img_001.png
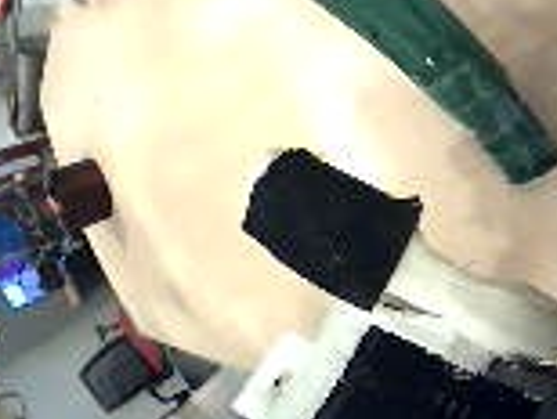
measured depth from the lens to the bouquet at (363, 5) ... 9.5cm
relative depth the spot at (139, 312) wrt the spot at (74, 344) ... -127.1cm
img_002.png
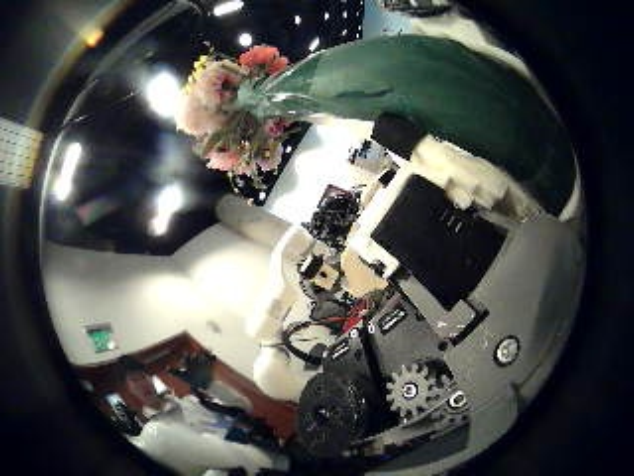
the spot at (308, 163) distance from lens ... 434.4cm
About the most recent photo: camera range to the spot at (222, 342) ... 119.3cm
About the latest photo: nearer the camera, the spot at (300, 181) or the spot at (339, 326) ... the spot at (339, 326)
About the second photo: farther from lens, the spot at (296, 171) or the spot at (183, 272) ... the spot at (296, 171)
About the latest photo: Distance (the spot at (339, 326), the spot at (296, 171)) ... 410.3cm
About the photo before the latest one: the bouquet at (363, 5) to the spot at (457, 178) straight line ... 10.8cm
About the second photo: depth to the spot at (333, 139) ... 442.6cm
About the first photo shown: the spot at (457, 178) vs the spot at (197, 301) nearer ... the spot at (457, 178)
